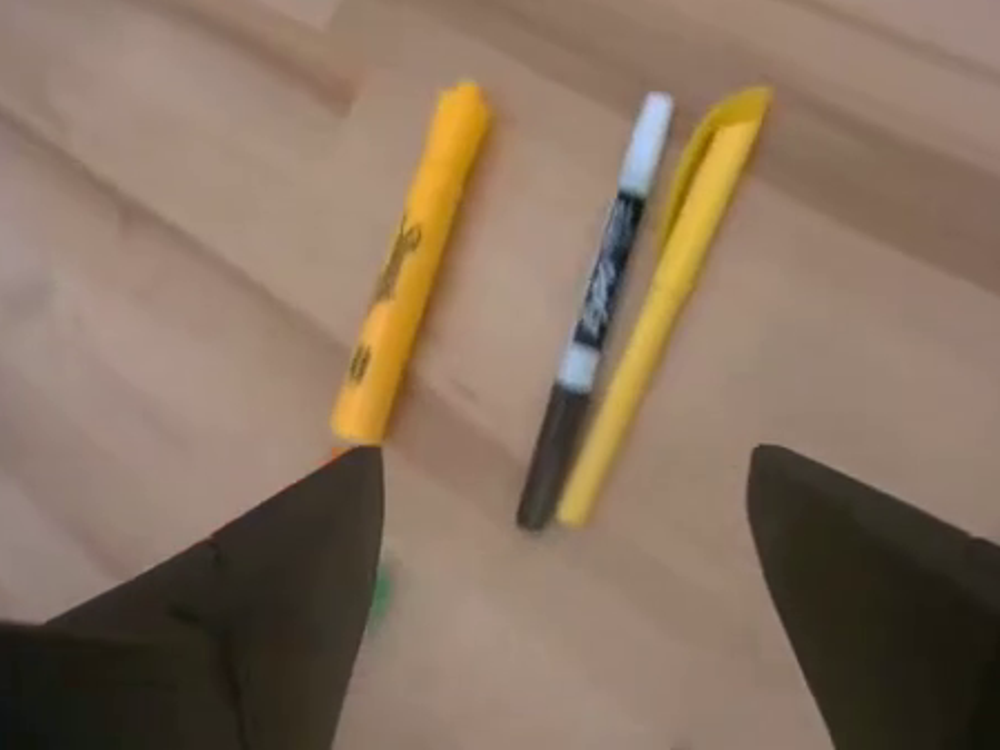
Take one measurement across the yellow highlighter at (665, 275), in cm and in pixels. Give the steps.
Physical size ≈ 13.7 cm
Opposite edges: (563, 523), (742, 91)
Apparent size = sqrt((742 - 563)^2 + (523 - 91)^2) = 468 px
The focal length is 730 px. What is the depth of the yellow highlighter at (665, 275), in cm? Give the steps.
Distance from the camera = focal length * physical size / apparent size = 730 * 13.7 / 468 = 21.4 cm
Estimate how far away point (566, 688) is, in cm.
22.6
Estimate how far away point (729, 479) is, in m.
0.211
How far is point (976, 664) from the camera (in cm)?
6.3
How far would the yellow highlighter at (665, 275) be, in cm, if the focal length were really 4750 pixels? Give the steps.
Distance from the camera = focal length * physical size / apparent size = 4750 * 13.7 / 468 = 139.0 cm
